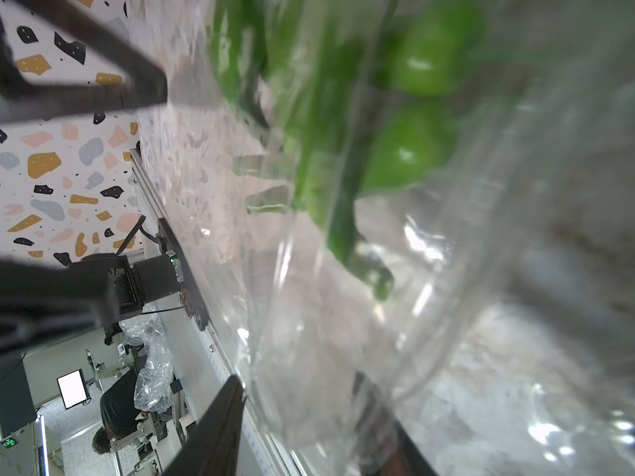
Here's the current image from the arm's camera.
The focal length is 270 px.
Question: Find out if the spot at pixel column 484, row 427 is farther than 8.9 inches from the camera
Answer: no

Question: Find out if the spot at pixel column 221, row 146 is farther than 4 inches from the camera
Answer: yes

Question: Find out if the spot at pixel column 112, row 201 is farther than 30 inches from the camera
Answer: no

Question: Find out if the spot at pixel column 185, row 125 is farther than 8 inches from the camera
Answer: yes

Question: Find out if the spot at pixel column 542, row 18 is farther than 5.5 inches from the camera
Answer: no

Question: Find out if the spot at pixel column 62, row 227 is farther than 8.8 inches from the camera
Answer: yes

